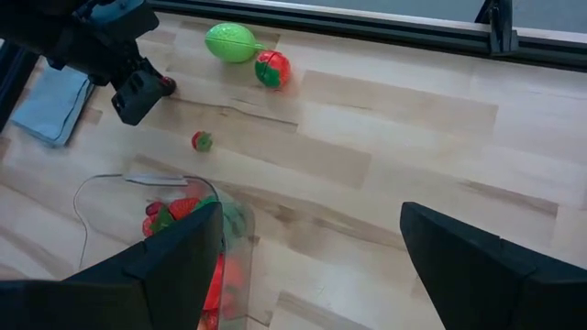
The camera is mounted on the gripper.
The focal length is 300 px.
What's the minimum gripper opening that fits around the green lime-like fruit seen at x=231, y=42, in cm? Somewhere near 6 cm.
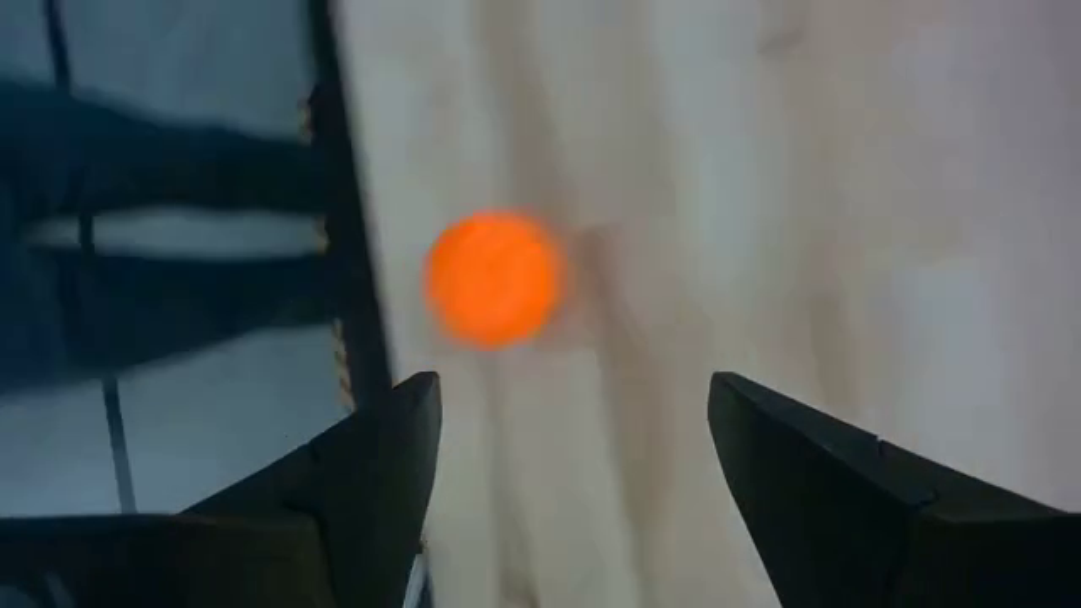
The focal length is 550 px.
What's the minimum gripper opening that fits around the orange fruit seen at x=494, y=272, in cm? Somewhere near 5 cm.
